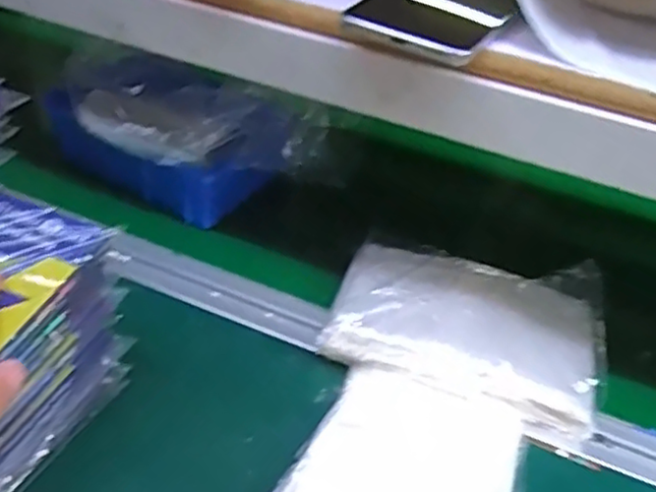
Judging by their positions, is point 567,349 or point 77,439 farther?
point 567,349

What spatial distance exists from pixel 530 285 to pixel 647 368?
450 mm

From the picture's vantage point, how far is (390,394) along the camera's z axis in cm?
45.5

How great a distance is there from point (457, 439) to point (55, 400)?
9.75 inches

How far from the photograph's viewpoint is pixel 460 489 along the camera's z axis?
40.8 cm

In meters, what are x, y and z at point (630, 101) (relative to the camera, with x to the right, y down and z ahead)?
(0.154, -0.073, 0.346)

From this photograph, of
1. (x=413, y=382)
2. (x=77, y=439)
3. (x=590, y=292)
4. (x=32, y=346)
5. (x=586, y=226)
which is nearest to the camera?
(x=32, y=346)

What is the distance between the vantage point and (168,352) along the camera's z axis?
458 mm

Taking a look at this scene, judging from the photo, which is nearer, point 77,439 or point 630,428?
point 77,439

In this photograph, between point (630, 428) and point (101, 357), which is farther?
point (630, 428)

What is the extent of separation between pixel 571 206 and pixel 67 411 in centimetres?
61.2

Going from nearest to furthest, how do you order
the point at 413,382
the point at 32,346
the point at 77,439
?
the point at 32,346 < the point at 77,439 < the point at 413,382

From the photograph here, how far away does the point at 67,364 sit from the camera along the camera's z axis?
1.292 ft

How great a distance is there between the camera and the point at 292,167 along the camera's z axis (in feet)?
1.750

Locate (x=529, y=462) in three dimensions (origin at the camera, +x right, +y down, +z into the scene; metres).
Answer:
(0.128, 0.137, 0.431)

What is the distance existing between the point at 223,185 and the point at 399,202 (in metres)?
0.337

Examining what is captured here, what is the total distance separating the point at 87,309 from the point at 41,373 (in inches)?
1.64

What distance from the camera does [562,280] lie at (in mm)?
524

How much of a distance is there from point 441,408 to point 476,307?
0.080 meters

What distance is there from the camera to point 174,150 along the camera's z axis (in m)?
0.541

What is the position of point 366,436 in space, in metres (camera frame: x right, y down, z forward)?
(0.024, 0.120, 0.427)

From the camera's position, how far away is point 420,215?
0.864 metres

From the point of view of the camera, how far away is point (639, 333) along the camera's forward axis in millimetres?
847
